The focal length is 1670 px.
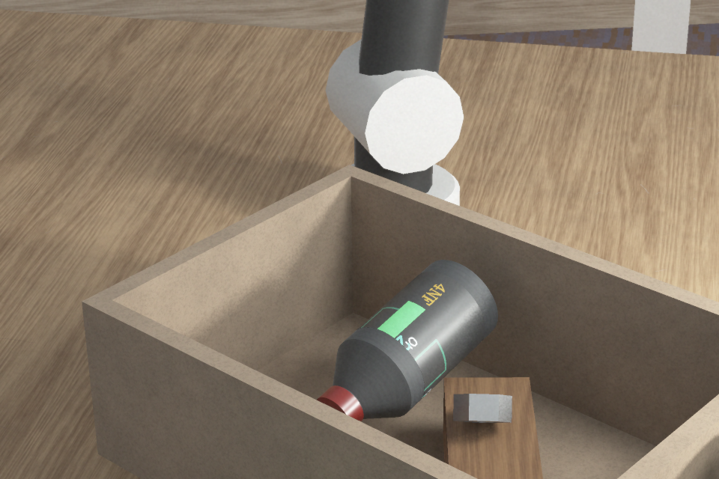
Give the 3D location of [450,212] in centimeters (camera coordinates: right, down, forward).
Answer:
(6.4, -1.9, 117.2)

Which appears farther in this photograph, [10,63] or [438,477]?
[10,63]

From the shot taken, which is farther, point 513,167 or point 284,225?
point 513,167

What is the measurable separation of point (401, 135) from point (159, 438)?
372mm

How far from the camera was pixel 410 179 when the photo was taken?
1367 millimetres

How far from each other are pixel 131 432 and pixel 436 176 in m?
0.428

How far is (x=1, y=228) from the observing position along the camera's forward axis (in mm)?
1413

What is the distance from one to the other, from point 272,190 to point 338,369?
1.359 feet

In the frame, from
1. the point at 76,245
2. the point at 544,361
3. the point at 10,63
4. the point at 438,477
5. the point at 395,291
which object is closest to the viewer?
the point at 438,477

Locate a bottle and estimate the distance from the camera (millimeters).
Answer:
(411, 343), 1078 millimeters

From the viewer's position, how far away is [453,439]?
1.052 m

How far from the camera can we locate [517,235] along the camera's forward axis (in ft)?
3.741

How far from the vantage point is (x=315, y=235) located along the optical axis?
1213mm

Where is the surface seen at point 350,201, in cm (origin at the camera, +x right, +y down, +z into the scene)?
(-0.6, -2.8, 123.3)

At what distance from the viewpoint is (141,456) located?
3.578ft

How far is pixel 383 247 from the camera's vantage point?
48.39 inches

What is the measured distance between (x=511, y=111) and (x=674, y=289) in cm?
56.4

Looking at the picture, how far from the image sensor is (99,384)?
109.2cm
